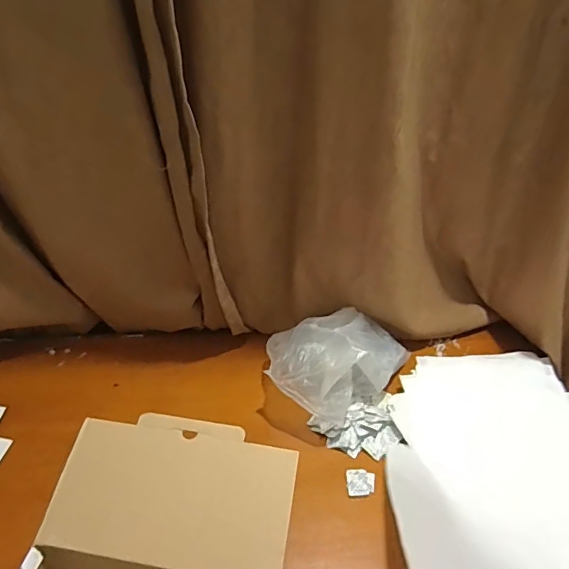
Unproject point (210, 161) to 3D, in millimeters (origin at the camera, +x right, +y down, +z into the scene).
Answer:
(-101, -167, 640)

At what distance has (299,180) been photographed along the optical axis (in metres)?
0.677

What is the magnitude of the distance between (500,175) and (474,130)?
0.357 feet

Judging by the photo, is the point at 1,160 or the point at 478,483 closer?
the point at 1,160

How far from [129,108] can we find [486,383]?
68.8 cm

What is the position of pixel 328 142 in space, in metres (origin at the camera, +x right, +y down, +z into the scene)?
(0.056, -0.182, 0.601)

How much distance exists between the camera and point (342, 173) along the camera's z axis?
62.1 cm

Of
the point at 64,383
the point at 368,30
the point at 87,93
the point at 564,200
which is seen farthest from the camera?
the point at 64,383

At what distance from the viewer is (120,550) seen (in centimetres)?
53.3

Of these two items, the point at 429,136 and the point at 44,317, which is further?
the point at 44,317

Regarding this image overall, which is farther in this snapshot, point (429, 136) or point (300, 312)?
point (300, 312)

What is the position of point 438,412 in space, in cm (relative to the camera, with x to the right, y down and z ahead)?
(25.1, 20.7, 76.2)

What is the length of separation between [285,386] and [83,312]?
0.412m

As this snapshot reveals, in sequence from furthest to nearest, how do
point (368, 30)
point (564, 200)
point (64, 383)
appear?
point (64, 383)
point (564, 200)
point (368, 30)

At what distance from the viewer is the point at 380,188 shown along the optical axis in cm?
61.6

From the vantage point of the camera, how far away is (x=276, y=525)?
1.727 ft

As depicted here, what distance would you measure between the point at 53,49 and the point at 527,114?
0.619 metres

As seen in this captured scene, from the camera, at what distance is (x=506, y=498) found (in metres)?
0.679

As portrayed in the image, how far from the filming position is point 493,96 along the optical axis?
0.627 m

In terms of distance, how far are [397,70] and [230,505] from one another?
1.743 ft

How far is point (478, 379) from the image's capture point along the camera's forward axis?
793mm

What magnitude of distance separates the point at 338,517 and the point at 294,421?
165 mm

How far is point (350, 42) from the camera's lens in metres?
0.516
